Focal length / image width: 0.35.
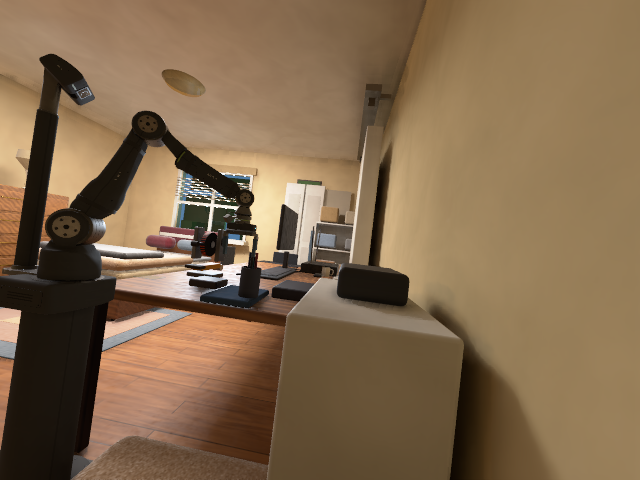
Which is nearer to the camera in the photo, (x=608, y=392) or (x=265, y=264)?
(x=608, y=392)

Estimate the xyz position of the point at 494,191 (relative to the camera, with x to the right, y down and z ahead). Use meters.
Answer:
(0.406, -0.113, 0.572)

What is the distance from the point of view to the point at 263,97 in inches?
113.25

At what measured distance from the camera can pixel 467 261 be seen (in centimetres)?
66.0

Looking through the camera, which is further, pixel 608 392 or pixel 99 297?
pixel 99 297

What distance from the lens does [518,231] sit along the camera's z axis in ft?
1.561

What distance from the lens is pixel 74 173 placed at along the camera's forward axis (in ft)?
13.041

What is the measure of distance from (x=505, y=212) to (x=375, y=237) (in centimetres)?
238.9

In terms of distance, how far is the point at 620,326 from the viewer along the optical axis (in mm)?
286

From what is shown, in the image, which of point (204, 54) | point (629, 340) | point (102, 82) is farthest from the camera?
point (102, 82)

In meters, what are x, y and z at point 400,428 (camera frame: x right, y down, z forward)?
(0.167, 0.391, 0.510)

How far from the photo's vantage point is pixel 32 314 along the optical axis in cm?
74.3

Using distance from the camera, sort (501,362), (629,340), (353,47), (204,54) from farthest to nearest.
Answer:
(204,54) → (353,47) → (501,362) → (629,340)

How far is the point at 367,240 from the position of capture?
2.355 m

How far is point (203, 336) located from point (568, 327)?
2782 millimetres

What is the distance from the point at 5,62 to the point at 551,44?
4.929 metres

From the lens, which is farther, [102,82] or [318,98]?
[102,82]

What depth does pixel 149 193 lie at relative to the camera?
496.9 cm

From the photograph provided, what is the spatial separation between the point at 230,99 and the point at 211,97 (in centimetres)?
23.7

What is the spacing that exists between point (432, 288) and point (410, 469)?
0.534 m

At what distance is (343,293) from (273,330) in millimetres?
2408

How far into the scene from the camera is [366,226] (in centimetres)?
236.1

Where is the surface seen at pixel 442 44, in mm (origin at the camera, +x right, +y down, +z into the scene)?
(558, -891, 1122)
